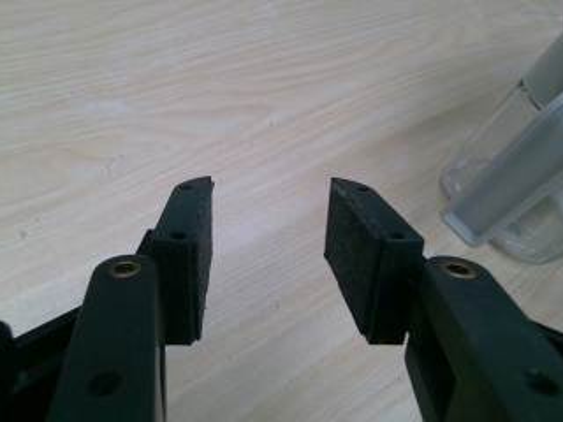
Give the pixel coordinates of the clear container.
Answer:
(542,176)

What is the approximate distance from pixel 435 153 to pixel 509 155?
96mm

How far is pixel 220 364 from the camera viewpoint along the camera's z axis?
0.462ft

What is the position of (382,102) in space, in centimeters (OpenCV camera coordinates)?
(6.8, -7.4, 26.8)

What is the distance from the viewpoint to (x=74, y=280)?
145 millimetres

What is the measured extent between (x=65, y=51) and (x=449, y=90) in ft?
0.880

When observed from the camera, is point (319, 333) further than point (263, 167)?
No

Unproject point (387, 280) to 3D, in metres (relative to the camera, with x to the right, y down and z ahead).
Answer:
(0.022, 0.015, 0.084)

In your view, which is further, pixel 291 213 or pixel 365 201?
pixel 291 213

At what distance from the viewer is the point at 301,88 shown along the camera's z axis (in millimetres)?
255

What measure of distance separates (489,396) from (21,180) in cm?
18.8

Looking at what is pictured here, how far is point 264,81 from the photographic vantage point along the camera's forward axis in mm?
251

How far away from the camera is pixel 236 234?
176 mm

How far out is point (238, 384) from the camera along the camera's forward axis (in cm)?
13.8

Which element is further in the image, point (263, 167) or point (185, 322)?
point (263, 167)

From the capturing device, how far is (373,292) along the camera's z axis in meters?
0.085

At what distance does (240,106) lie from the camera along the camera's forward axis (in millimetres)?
230

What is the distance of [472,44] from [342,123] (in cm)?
19.5
